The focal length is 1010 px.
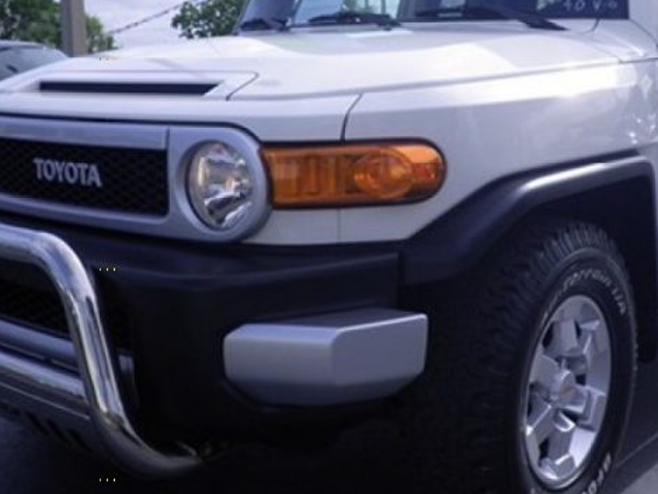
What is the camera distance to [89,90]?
2.97 meters

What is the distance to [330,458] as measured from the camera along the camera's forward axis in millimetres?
3693

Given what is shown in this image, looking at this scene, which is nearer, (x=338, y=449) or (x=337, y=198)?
(x=337, y=198)

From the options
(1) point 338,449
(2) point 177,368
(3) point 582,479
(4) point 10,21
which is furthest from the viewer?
(4) point 10,21

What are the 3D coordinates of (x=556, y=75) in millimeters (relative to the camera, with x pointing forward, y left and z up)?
(2869, -658, 497)

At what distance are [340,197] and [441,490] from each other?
833mm

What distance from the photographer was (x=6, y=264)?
285 cm

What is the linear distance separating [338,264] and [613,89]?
47.4 inches

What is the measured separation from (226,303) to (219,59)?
929mm

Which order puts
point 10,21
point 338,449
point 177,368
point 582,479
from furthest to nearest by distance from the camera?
point 10,21, point 338,449, point 582,479, point 177,368

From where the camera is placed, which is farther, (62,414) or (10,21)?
(10,21)

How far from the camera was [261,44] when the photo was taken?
3344 mm

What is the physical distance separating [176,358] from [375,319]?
0.48m

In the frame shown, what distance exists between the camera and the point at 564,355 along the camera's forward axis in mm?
2972

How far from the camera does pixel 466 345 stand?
257cm

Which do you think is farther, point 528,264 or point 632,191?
point 632,191

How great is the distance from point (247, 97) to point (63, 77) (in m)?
0.86

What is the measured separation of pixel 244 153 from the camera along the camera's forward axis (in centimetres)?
242

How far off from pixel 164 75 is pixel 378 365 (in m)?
1.04

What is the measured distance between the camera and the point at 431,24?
3.61m

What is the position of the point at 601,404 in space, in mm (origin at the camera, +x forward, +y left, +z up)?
(3075, -834, -484)

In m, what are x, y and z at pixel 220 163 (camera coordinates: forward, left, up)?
(2.48, 0.26, 0.21)

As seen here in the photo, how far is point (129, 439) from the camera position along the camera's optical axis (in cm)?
246
